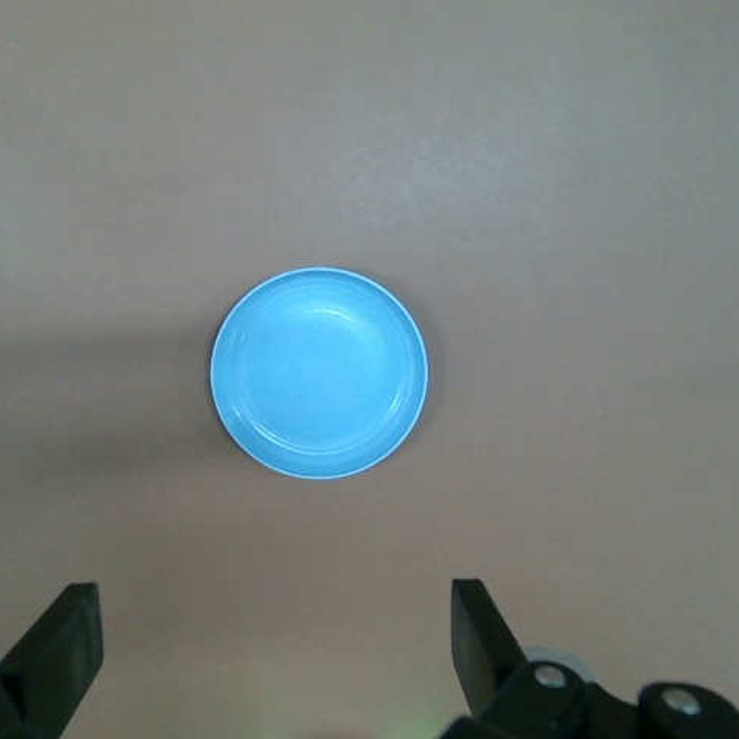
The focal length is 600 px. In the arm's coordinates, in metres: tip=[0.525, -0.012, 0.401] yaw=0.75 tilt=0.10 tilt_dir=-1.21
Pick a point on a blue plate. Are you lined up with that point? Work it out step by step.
Blue plate: at (319, 357)
Where the gripper would land: (317, 347)
Offset right in the image ≈ 0.002 m
Offset up in the image ≈ -0.010 m
Image right, in the arm's axes = (cos(yaw), sin(yaw)) = (cos(0.75), sin(0.75)) = (0.732, 0.682)
Image up, in the arm's axes = (-sin(yaw), cos(yaw)) = (-0.682, 0.732)
Move = offset right × image right + offset up × image up = 0.002 × (0.732, 0.682) + (-0.010) × (-0.682, 0.732) = (0.008, -0.006) m
New position = tip + move = (0.525, -0.012) + (0.008, -0.006) = (0.533, -0.018) m
Length of the move = √(0.008² + (-0.006)²) = 0.010 m
Lined up (within 0.02 m)? 0.010 < 0.02, so yes
